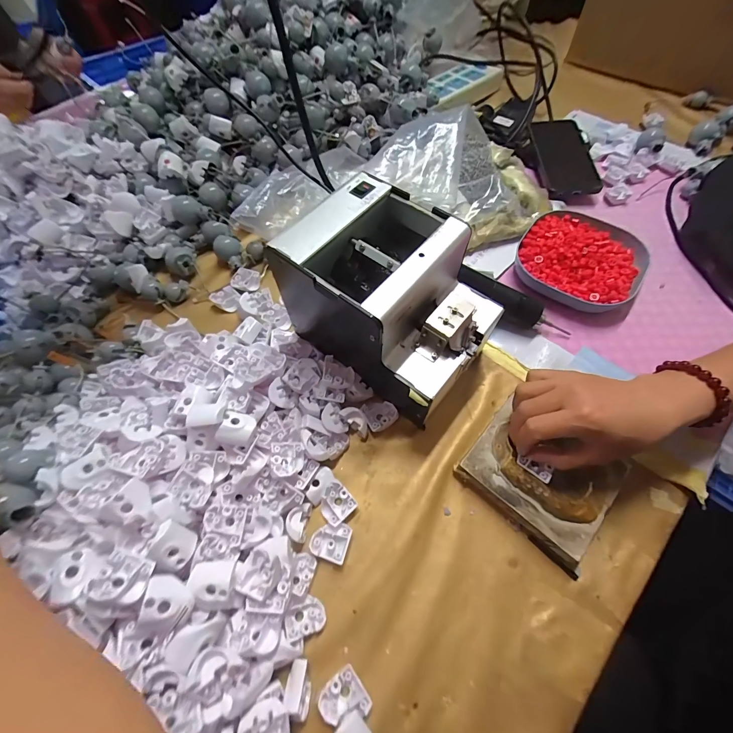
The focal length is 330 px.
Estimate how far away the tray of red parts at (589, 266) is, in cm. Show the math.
Edges: (520, 239), (640, 286)
Actual span ≈ 16.0 cm
Span in pixels = √((640 - 520)² + (286 - 239)²) = 129 px
Depth = focal length · actual span / span in pixels = 330 · 16.0 / 129 = 40.9 cm
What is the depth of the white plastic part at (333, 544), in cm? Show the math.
Edges: (345, 523), (332, 564)
Actual span ≈ 3.7 cm
Span in pixels = √((345 - 332)² + (564 - 523)²) = 43 px
Depth = focal length · actual span / span in pixels = 330 · 3.7 / 43 = 28.4 cm
